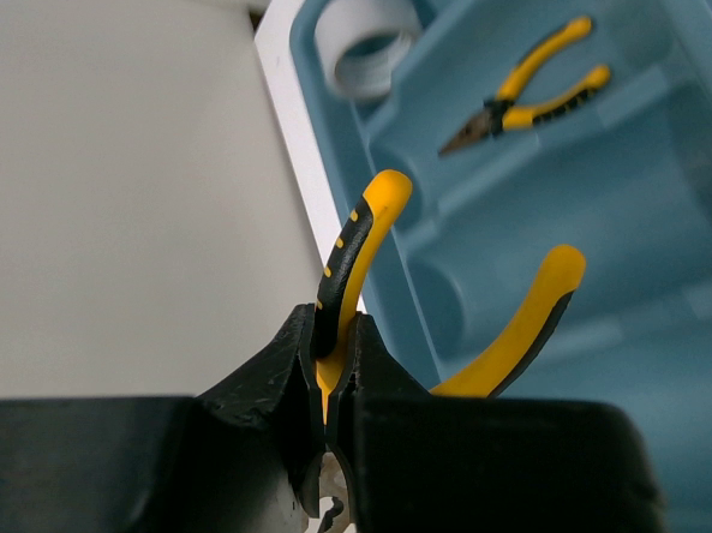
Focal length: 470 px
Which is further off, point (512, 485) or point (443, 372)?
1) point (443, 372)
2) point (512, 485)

1

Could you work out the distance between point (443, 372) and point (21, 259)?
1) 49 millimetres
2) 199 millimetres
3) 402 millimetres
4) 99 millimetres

3

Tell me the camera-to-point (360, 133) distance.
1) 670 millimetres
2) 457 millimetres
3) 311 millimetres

2

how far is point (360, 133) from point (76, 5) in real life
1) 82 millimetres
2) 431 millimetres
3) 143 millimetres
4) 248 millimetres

2

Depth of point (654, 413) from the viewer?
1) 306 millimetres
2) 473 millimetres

1

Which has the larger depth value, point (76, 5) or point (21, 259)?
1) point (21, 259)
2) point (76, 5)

2

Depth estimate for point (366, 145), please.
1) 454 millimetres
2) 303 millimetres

1

